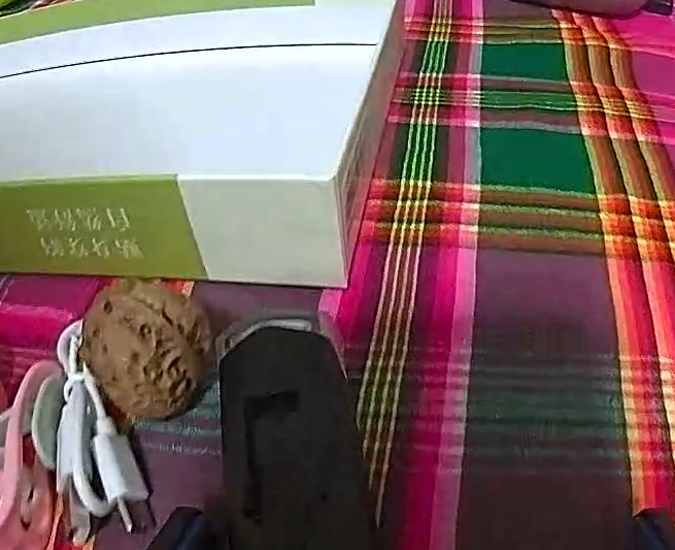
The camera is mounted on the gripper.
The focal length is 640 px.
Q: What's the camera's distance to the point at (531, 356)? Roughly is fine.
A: approx. 14 cm
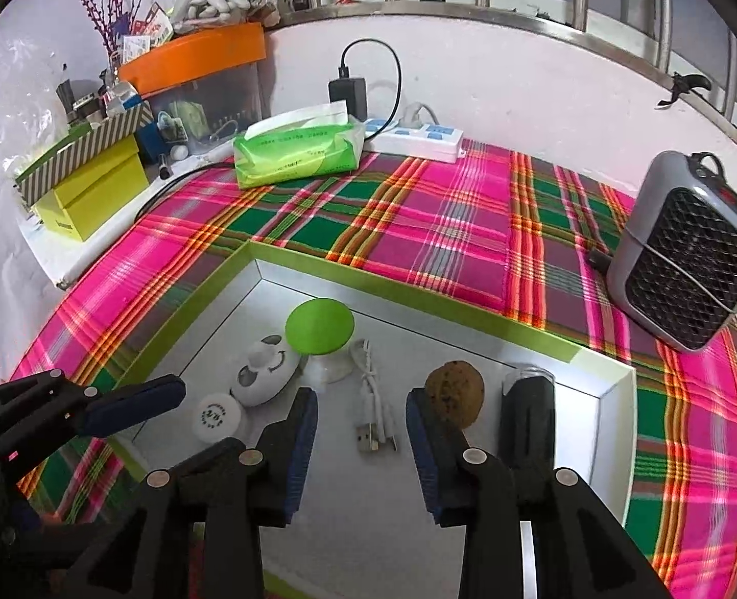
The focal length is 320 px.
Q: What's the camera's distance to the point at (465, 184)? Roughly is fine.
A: approx. 31 cm
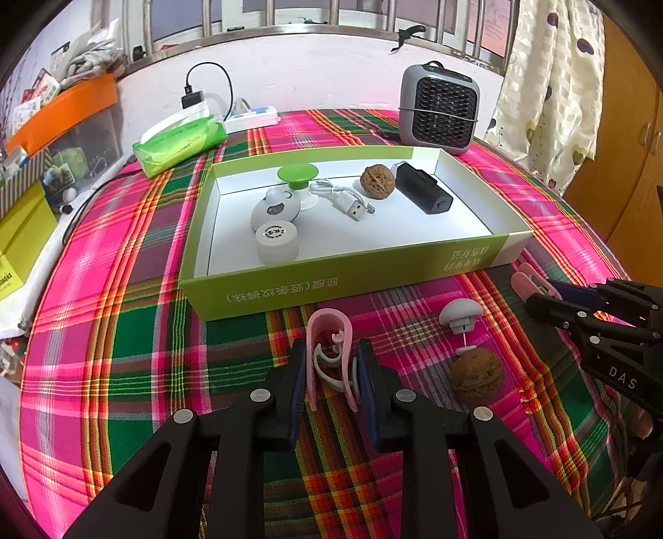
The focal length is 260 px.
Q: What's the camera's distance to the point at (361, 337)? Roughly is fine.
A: approx. 13 cm
